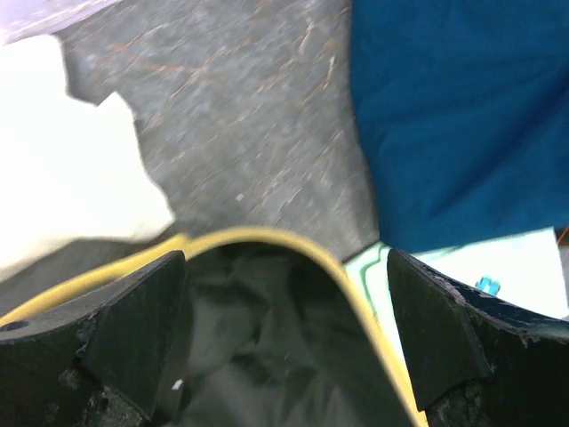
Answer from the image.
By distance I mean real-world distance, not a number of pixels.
Q: Measure how far point (538, 170) and point (169, 42) are from each other. Tell me briefly.
A: ~345 mm
Q: depth from camera for the white cloth near (62, 160)
Tell me briefly.
A: Estimated at 294 mm.
Q: How far off is point (538, 170) from whoever took this picture? Tell me briefly.
A: Depth: 263 mm.
Q: Of point (327, 120) and point (56, 181), which is a longer way from the camera? Tell me briefly.
A: It would be point (327, 120).
Q: Please report the distance between the lens and point (114, 42). Tell me briefly.
A: Around 333 mm.
Q: Which object, point (37, 349) or point (242, 397), has more distance to the camera? Tell me briefly.
A: Point (242, 397), by depth.
Q: Please determine how far apart the white cloth near (62, 160) and point (114, 42) are. Tell me briefly.
A: Roughly 129 mm.
